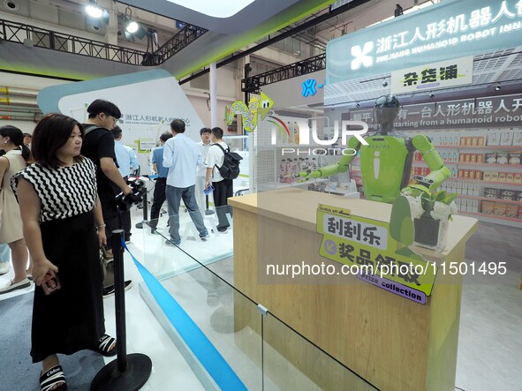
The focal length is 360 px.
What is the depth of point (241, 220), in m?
2.505
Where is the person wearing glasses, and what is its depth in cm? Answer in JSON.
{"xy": [106, 169], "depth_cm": 280.5}
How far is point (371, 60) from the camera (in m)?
1.555
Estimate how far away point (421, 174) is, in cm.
133.9
